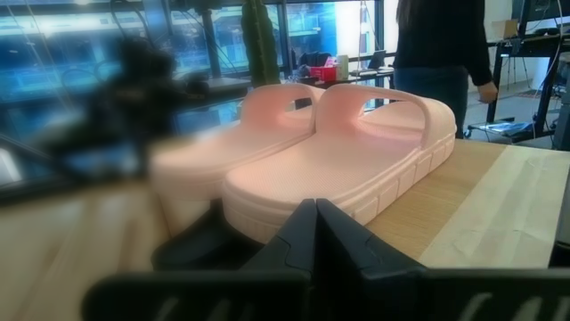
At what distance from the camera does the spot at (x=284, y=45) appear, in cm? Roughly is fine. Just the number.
350
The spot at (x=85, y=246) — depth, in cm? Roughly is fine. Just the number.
42
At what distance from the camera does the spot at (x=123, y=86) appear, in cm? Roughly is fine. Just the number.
50
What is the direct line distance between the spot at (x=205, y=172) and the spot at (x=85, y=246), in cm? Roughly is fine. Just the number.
34
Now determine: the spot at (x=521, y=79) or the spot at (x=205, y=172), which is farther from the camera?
spot at (x=521, y=79)
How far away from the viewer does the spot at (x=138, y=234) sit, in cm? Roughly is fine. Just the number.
43
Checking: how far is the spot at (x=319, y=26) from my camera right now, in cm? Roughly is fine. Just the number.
366
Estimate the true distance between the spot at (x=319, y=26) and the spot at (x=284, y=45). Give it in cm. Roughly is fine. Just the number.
55
